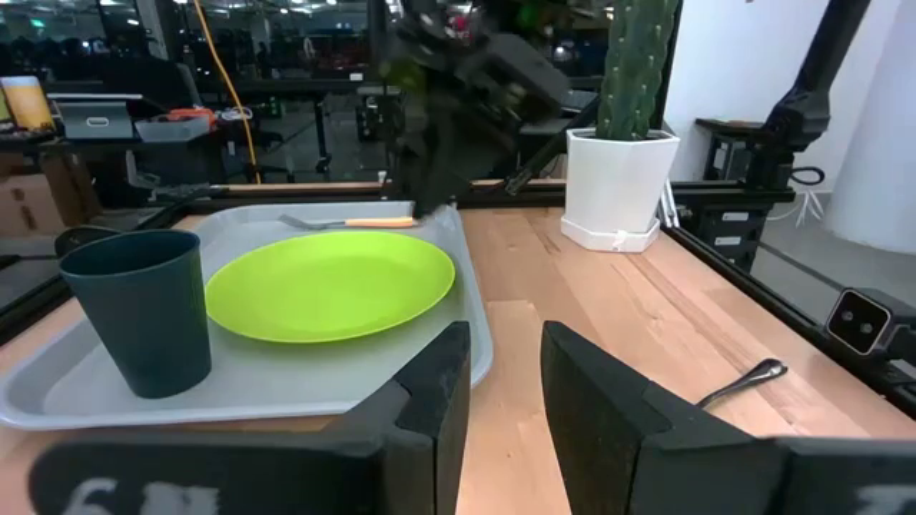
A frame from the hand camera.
[request] how should u move the fingers to reach the tray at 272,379 (side, height, depth)
Answer in cm.
[reply] Left 15.6 cm; down 15.0 cm; forward 20.5 cm
[request] Which way is the cup at 132,273 from the fingertips, left or right, and how far? Answer in cm.
[reply] Left 21.5 cm
[request] depth of the cup at 132,273
Answer in cm.
[reply] 28.4 cm
[request] Sideways move to line up with the plate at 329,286, please. Answer in cm.
[reply] Left 15.1 cm
